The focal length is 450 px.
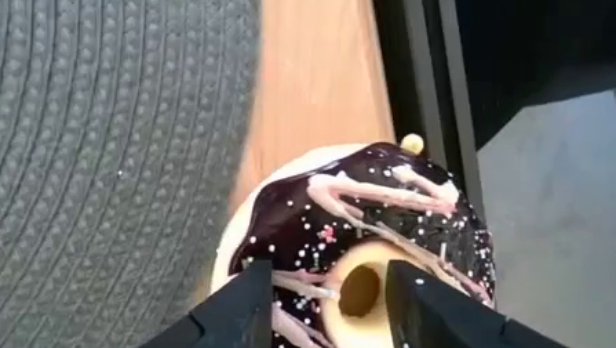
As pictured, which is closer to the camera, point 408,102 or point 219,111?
point 219,111

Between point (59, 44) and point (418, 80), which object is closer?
point (59, 44)

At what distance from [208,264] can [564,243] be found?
50.09 inches

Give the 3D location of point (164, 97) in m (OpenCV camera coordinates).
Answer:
(-0.041, -0.021, 0.125)

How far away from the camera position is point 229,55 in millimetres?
132

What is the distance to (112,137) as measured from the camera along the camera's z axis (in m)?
0.119

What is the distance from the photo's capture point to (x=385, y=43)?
15.4 centimetres

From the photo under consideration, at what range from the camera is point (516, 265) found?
1.123 meters

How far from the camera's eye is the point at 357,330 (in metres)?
0.102

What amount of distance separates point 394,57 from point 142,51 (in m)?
0.081

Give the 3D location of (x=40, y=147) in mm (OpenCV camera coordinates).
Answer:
(-70, -7, 112)

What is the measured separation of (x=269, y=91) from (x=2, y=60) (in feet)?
0.235

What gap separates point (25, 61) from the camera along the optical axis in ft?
0.361

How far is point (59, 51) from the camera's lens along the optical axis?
114 mm

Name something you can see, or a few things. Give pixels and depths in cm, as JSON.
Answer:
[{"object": "chocolate donut", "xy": [383, 225], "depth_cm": 10.6}, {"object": "dark round mat", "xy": [37, 129], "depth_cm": 11.1}]

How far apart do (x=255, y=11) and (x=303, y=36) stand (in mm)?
17

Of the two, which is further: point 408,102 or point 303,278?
point 408,102

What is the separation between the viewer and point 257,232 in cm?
10.2
